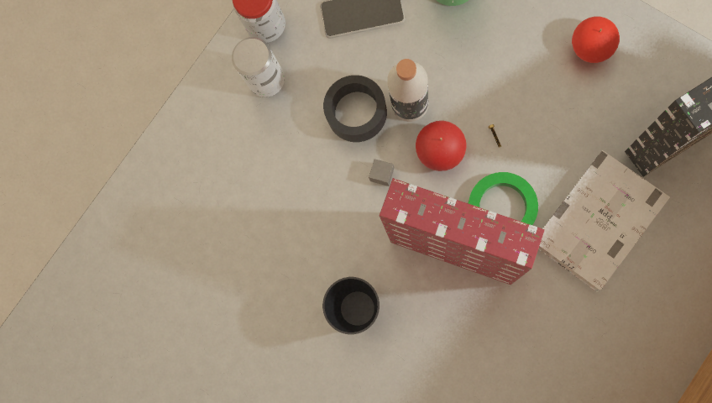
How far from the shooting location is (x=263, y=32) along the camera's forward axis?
1.366 meters

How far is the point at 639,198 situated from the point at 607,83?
209 mm

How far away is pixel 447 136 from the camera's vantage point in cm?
127.9

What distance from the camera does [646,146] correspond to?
1.221m

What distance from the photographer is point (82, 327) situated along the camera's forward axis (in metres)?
1.359

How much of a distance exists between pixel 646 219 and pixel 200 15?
1573 mm

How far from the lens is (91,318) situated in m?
1.361

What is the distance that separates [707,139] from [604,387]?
44.1 centimetres

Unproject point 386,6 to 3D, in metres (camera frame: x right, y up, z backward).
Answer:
(0.054, 0.343, -1.400)

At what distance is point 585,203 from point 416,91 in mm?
330

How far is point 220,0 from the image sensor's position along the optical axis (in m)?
2.393

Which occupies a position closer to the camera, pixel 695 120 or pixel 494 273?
pixel 695 120

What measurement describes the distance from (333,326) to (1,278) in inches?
58.29

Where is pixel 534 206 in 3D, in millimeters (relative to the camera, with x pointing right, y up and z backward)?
(291, -9, -1297)

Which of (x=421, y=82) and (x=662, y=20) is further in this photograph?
(x=662, y=20)

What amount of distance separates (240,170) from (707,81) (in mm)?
750

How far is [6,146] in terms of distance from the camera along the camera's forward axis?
2.377 meters

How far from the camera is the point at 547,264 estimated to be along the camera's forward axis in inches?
51.28

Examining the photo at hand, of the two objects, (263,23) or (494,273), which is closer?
(494,273)

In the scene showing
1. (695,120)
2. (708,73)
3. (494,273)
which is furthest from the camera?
(708,73)

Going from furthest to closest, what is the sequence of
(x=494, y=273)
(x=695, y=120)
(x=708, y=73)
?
(x=708, y=73) → (x=494, y=273) → (x=695, y=120)

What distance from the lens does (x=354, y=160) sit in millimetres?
1365

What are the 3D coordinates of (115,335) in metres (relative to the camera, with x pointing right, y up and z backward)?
(-0.409, -0.227, -1.351)
